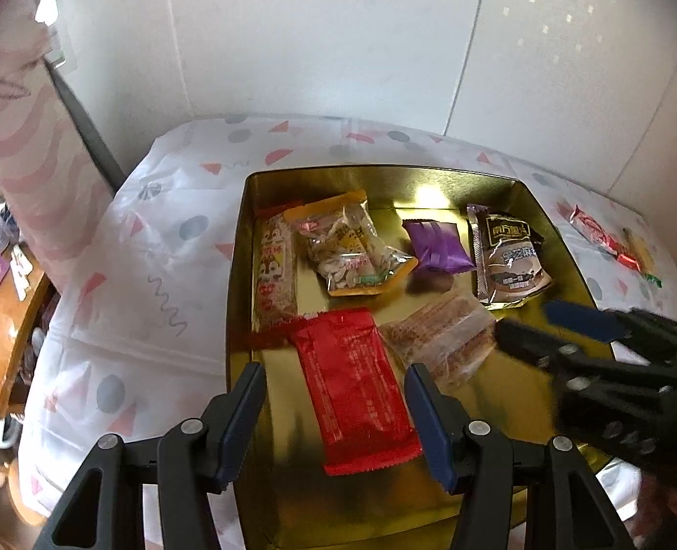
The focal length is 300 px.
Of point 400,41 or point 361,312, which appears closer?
point 361,312

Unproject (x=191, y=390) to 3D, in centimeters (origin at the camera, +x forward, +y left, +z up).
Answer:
(17.4, 9.9, -7.7)

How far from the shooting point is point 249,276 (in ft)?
0.686

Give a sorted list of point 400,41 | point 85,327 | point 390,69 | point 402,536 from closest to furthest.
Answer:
1. point 402,536
2. point 85,327
3. point 400,41
4. point 390,69

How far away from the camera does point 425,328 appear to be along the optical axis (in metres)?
0.188

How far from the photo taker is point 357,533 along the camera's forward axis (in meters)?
0.131

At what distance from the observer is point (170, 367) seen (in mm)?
181

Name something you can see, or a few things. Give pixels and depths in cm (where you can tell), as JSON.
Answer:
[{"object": "brown sachet", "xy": [512, 261], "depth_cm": 22.2}, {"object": "long bar", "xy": [276, 271], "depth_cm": 19.9}, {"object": "purple packet", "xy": [437, 246], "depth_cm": 23.1}, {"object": "gold tin", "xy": [434, 529], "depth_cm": 13.1}, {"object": "clear biscuit packet", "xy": [439, 339]}, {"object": "pink curtain", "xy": [29, 134]}]

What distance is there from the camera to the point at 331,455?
14.3 cm

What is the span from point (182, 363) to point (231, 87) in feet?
1.198

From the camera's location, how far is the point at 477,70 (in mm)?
292

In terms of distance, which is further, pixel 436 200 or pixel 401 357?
pixel 436 200

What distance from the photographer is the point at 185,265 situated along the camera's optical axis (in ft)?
0.751

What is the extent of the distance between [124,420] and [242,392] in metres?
0.149

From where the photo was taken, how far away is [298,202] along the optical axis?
0.245m

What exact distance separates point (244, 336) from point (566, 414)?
0.172 meters

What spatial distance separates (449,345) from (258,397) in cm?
12.6

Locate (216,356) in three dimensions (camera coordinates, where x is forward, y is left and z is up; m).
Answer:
(0.190, 0.085, -0.056)
